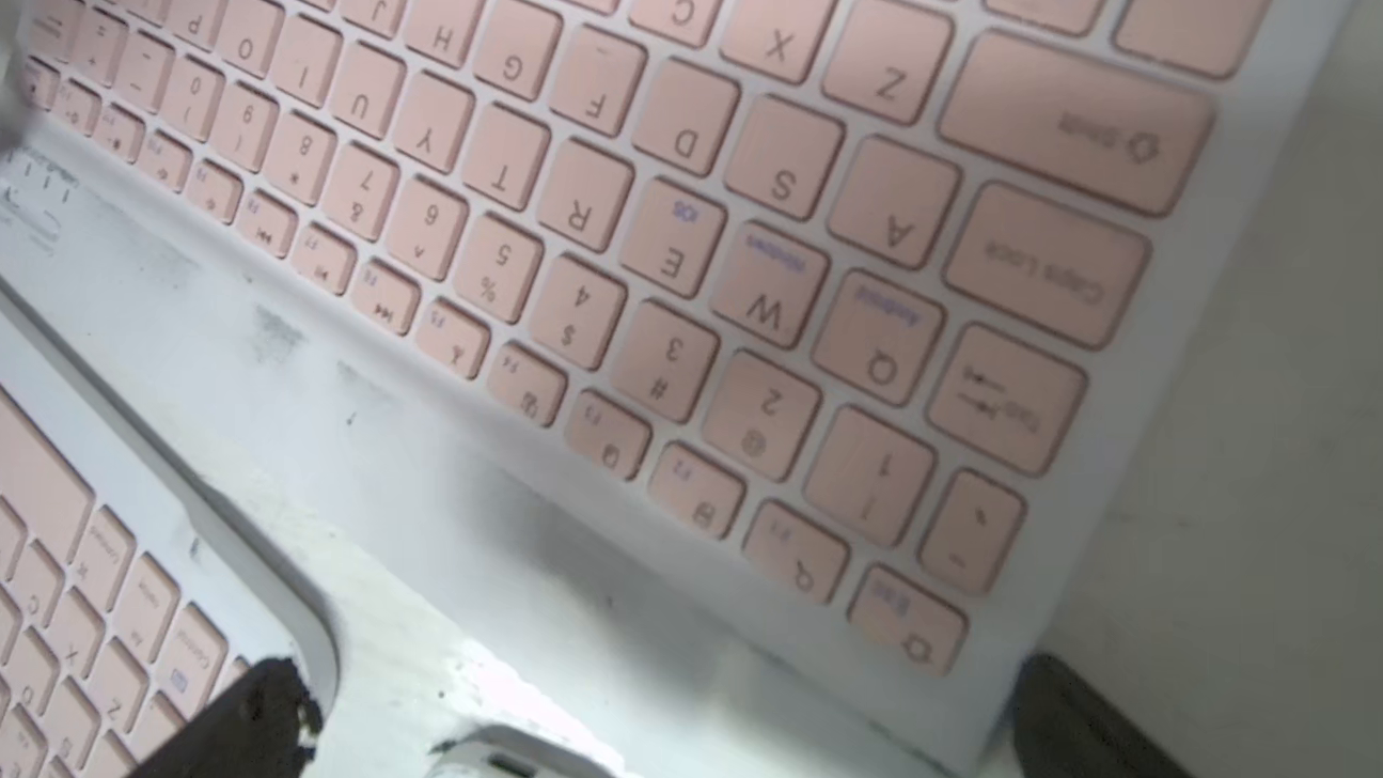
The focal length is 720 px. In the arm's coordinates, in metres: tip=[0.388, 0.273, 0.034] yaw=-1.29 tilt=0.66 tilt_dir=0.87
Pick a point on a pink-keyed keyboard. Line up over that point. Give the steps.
Pink-keyed keyboard: at (720, 112)
Spot straight below the gripper: (711, 637)
Error right in the image ≈ 0.003 m
Error up in the image ≈ 0.077 m
Image right, in the arm's axes = (cos(yaw), sin(yaw)) = (cos(-1.29), sin(-1.29)) = (0.277, -0.961)
Image up, in the arm's axes = (-sin(yaw), cos(yaw)) = (0.961, 0.277)
Move = error right × image right + error up × image up = 0.003 × (0.277, -0.961) + 0.077 × (0.961, 0.277) = (0.075, 0.018) m
Goal = tip + move = (0.388, 0.273) + (0.075, 0.018) = (0.463, 0.291) m
Distance to move = √(0.075² + 0.018²) = 0.077 m
Lined up to begin with (within 0.02 m)? 0.077 ≥ 0.02, so no
